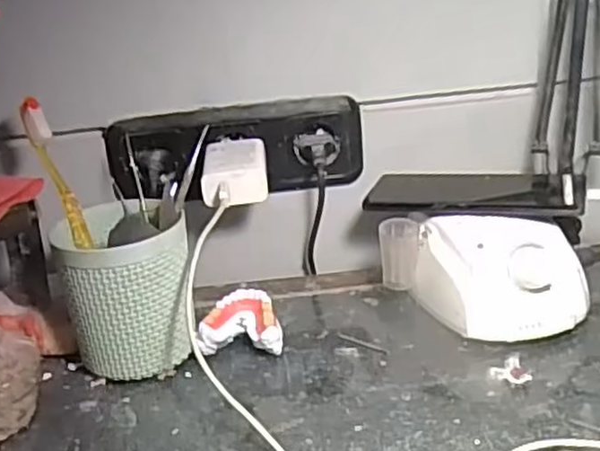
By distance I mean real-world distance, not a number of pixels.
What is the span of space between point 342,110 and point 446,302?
188mm

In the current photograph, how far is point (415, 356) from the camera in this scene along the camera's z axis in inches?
20.42

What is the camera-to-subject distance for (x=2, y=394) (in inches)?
17.60

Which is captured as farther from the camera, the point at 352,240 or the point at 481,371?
the point at 352,240

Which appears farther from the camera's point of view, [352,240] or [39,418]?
[352,240]

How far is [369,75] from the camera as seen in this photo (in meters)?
0.620

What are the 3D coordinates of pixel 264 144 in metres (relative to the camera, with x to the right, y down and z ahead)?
(-0.031, -0.070, 0.617)

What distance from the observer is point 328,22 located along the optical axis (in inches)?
24.47

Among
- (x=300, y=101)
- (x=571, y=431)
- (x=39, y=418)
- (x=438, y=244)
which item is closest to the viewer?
(x=571, y=431)

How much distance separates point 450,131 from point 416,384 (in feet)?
0.826

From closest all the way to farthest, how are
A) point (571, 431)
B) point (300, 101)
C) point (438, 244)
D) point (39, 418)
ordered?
1. point (571, 431)
2. point (39, 418)
3. point (438, 244)
4. point (300, 101)

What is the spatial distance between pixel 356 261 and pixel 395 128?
126mm

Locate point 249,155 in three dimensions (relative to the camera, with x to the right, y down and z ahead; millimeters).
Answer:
(-41, -56, 576)

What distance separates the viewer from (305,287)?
2.088ft

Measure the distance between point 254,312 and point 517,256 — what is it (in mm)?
197

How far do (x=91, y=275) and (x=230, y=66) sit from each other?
24.4 cm

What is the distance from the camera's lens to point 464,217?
54.1cm

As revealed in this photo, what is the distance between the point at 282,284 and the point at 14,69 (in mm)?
302

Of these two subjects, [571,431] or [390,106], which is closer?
[571,431]

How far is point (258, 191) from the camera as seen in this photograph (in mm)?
563

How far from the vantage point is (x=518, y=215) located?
54.1 centimetres

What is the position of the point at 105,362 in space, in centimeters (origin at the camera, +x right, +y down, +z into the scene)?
(-13.8, 9.7, 50.1)

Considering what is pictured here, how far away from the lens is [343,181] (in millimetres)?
635
